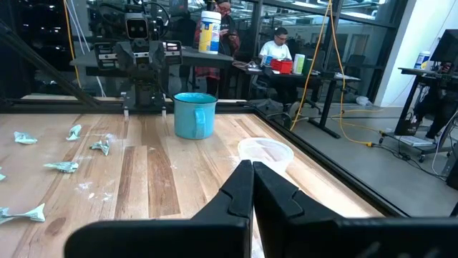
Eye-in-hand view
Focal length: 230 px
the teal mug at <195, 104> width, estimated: 9.8 cm.
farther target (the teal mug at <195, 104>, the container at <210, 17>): The container.
